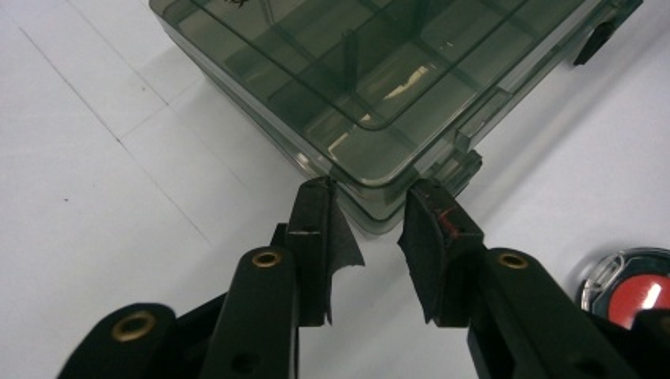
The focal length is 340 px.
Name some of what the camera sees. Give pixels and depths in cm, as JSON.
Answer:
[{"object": "box", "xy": [380, 71], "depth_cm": 17.7}]

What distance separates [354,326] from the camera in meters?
0.141

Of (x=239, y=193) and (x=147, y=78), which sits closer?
(x=239, y=193)

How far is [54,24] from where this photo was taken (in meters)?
0.196

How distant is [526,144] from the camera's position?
0.164 m

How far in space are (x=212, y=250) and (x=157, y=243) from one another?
0.085ft

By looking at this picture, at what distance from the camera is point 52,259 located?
0.152m

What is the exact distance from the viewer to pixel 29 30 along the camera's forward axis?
0.639 feet

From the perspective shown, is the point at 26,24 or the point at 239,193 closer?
the point at 239,193

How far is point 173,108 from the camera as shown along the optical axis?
0.577 feet

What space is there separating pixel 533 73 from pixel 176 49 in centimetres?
17.6

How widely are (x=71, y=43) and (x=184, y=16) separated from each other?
0.320 feet

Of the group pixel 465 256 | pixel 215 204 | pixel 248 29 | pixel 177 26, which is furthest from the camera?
pixel 248 29

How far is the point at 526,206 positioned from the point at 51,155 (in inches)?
9.08

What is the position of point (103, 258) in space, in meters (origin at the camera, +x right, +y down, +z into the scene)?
(-0.103, 0.031, 0.152)

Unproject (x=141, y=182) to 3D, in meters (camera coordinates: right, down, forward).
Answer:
(-0.092, -0.003, 0.163)

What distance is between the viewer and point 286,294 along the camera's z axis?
0.061 metres

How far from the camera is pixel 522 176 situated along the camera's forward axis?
15.9cm
